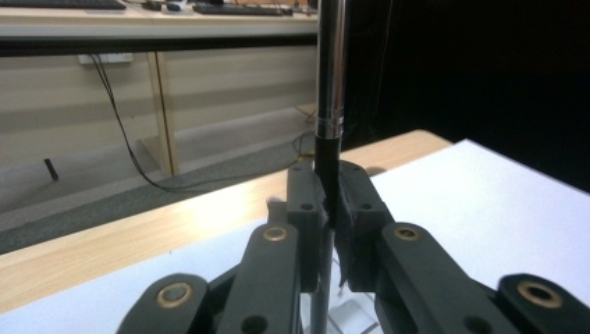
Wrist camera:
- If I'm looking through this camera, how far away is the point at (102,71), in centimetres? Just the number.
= 109.6
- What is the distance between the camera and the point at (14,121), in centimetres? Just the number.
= 101.4
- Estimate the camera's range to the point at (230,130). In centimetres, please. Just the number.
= 191.6
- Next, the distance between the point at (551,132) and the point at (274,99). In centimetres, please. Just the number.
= 124.6
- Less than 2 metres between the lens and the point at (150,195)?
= yes
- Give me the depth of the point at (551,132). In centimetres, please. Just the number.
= 88.8
